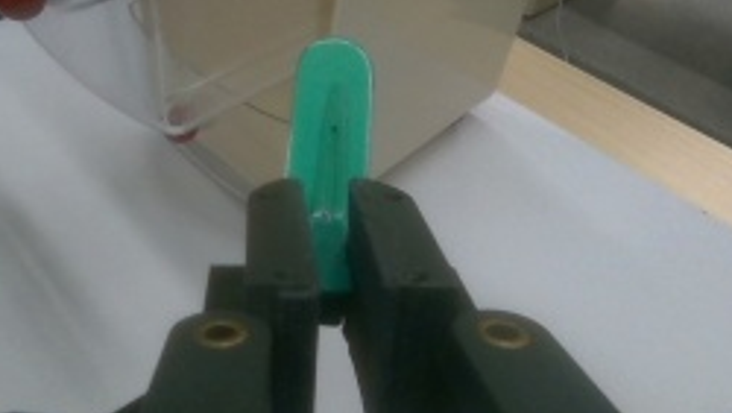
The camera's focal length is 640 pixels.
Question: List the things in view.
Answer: Gripper, green object, clear curved panel, beige object, white surface

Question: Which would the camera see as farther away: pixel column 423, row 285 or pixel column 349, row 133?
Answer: pixel column 349, row 133

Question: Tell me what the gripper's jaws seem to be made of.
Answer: They look like they are made of dark plastic.

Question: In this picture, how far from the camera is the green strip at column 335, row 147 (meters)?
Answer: 0.125

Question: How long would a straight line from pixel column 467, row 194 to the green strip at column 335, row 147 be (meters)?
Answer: 0.237

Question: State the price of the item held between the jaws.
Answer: Can't tell from a photo

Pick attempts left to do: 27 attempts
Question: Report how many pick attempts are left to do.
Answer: There are 27 attempts left to do.

